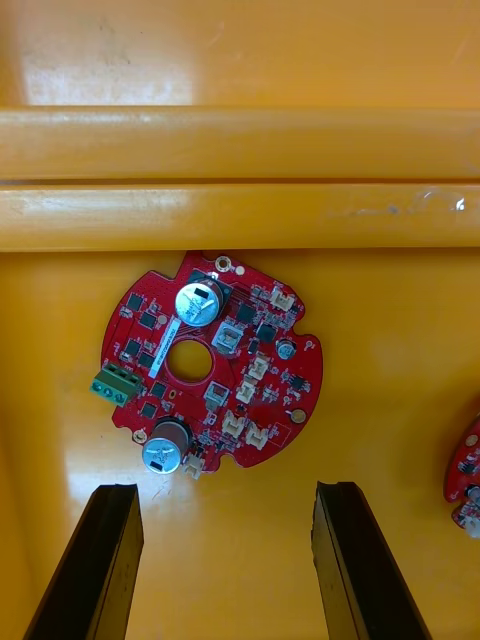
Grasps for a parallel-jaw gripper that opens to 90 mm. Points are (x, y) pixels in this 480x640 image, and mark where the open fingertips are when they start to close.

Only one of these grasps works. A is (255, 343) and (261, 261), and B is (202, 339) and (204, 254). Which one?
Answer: B

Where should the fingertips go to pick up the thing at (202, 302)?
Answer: [[164, 264], [239, 329]]

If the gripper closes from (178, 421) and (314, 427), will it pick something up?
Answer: No

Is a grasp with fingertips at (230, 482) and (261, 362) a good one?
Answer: No

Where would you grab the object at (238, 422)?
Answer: [[177, 390], [311, 460]]

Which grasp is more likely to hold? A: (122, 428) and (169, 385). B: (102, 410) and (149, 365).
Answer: B

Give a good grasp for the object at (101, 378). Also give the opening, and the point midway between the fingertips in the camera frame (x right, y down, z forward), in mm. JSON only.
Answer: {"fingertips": [[105, 412], [135, 350]], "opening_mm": 32, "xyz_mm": [-46, 30, 163]}

